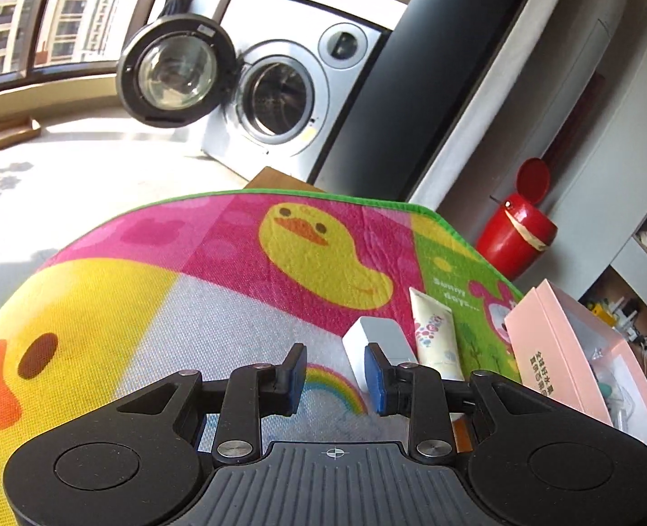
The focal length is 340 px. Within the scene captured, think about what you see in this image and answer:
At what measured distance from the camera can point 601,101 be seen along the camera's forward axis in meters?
1.120

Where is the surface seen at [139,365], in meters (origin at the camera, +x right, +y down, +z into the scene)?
(-0.086, 0.047, 0.136)

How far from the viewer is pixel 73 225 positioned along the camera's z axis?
2.737 feet

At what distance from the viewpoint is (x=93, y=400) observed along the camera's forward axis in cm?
11.4

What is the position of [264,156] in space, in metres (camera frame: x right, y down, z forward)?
(-0.248, -0.443, 1.344)

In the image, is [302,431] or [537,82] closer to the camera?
[302,431]

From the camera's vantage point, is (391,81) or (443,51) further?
(391,81)

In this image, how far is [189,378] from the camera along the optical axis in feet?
0.290

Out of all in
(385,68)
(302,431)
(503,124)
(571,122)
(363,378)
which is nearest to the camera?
(302,431)

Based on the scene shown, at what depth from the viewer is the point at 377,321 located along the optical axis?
207mm

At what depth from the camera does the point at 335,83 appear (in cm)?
111.0

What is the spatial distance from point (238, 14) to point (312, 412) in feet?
5.277

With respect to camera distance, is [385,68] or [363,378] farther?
[385,68]

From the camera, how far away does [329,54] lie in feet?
3.497

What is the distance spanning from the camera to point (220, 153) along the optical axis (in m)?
1.426

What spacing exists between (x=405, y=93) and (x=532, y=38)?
1.655 feet

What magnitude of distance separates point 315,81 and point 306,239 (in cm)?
108.2

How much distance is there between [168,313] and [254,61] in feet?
4.457

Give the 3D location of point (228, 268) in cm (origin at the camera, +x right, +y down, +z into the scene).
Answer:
(-6.1, 0.3, 21.1)

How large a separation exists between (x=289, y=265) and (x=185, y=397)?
0.552ft

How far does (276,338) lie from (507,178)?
1348mm

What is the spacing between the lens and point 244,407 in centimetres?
7.6

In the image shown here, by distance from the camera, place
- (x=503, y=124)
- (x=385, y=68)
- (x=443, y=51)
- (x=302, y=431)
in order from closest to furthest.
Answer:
(x=302, y=431) → (x=443, y=51) → (x=385, y=68) → (x=503, y=124)
